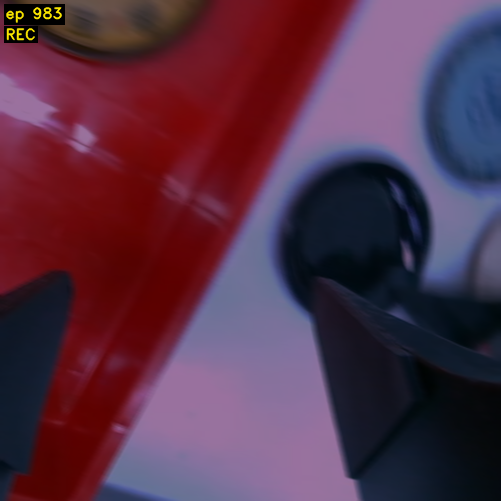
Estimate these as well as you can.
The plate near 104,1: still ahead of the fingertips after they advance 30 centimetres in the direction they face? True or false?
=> false
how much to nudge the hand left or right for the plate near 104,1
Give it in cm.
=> 6.1 centimetres left
